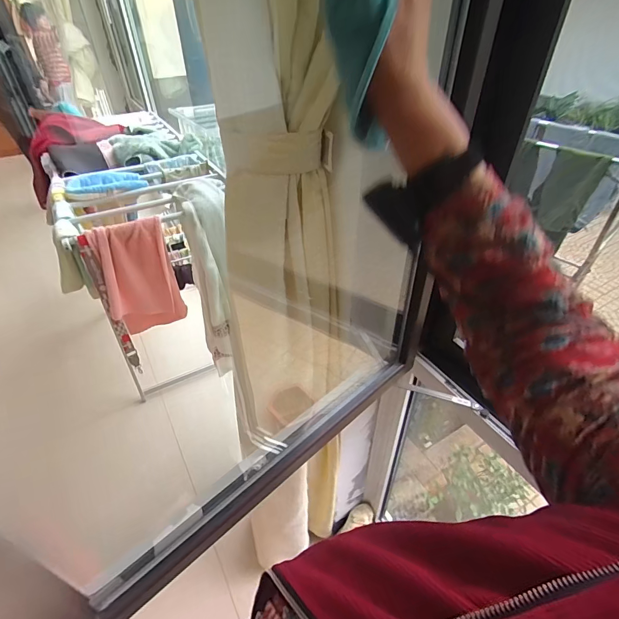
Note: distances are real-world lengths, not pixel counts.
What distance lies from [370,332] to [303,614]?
0.643 meters

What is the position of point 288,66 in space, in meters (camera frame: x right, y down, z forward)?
(-0.027, -0.309, 0.469)

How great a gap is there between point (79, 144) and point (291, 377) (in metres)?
1.642

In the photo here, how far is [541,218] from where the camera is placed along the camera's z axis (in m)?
2.017

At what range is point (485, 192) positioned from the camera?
30.2cm

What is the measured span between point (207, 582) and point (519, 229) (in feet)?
5.249

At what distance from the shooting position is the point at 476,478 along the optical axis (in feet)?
4.428

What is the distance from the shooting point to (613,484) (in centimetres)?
20.8

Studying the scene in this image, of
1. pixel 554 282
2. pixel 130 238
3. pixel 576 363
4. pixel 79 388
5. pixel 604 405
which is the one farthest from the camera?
pixel 79 388

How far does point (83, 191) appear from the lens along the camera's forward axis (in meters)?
1.280

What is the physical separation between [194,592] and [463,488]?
1.057 m

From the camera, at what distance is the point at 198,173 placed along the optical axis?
1550 mm

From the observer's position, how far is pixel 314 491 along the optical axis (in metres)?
1.315

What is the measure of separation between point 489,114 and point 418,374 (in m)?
0.546

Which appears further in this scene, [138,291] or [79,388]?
[79,388]

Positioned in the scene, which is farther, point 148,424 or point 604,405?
point 148,424

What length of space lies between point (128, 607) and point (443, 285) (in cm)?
54.3

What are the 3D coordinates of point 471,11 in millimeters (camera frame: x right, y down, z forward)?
(166, -306, 377)

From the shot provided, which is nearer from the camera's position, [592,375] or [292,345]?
[592,375]

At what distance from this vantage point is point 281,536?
1.221 meters

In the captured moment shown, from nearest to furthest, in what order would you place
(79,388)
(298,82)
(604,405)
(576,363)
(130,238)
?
(604,405) < (576,363) < (298,82) < (130,238) < (79,388)

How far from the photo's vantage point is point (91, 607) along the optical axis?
42.9 centimetres

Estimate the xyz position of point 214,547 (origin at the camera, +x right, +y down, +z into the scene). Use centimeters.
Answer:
(-36.0, 90.0, 139.0)
